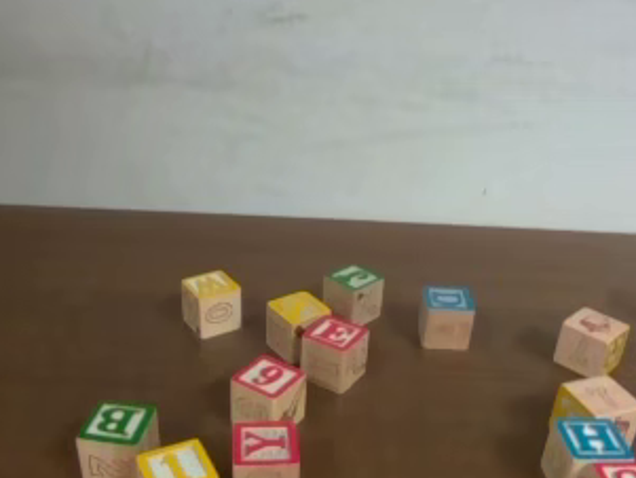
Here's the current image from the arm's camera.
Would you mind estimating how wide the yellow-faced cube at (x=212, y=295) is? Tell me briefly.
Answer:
Best guess: 0.037 metres.
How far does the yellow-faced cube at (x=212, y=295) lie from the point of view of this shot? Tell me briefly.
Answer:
It's roughly 0.438 metres from the lens.
